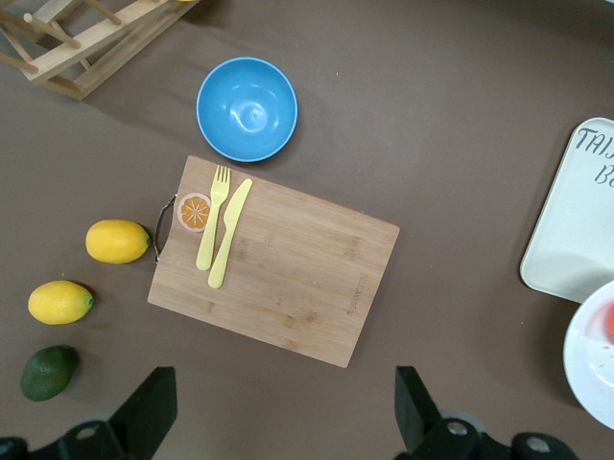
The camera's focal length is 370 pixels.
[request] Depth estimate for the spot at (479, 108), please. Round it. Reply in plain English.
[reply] Estimated at 21 inches.
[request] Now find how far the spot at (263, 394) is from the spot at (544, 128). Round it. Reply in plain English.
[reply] Around 23 inches, point to point.
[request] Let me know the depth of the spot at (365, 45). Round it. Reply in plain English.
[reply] Somewhere near 21 inches.
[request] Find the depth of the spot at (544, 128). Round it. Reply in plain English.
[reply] About 21 inches from the camera.
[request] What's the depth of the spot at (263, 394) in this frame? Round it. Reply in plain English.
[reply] It's 24 inches away.
